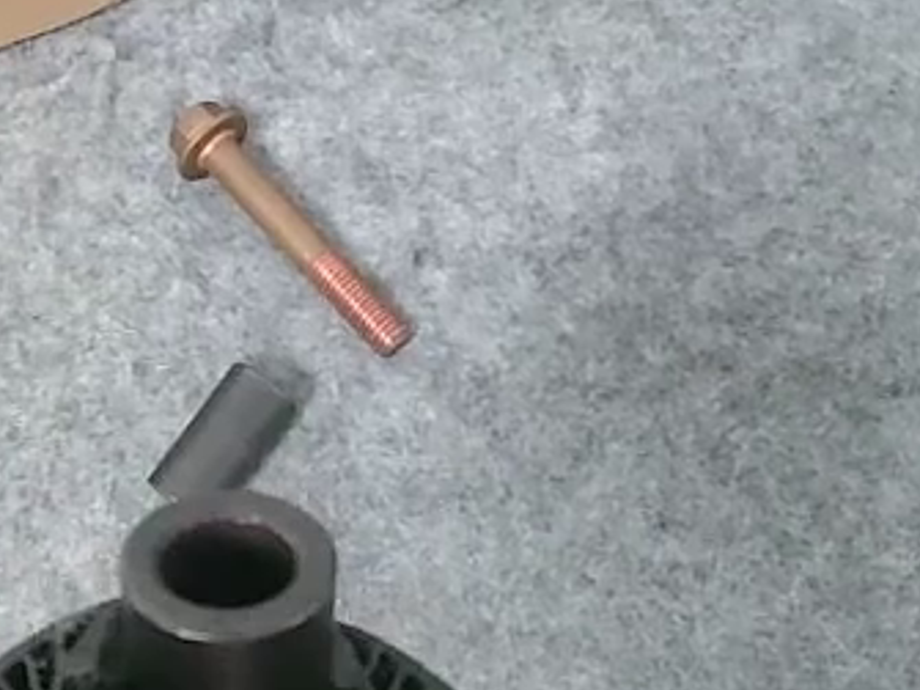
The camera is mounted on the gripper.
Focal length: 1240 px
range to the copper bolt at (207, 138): 292 mm
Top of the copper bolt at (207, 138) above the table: 16 mm
